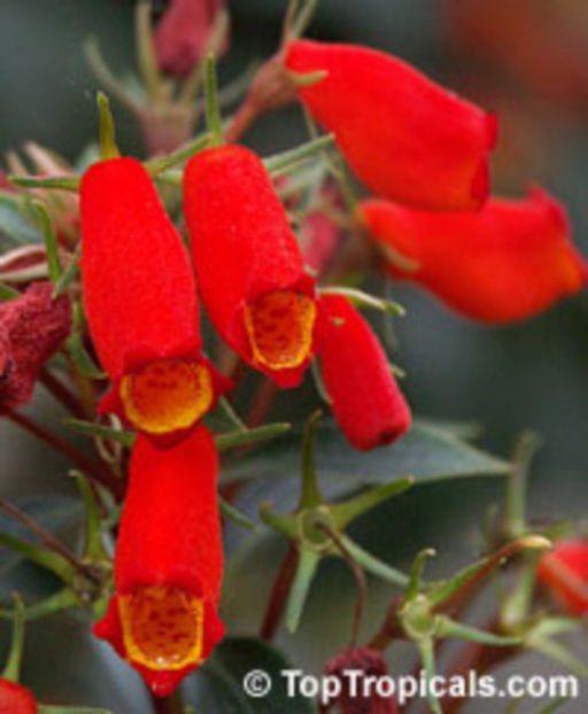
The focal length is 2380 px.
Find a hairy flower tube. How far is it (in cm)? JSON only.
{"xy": [142, 303], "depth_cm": 18.9}
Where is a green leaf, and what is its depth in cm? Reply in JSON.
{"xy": [377, 463], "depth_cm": 23.5}
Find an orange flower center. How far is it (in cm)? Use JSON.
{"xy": [167, 395], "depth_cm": 19.2}
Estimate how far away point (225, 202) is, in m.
0.196
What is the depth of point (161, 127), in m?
0.247
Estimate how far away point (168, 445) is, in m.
0.192
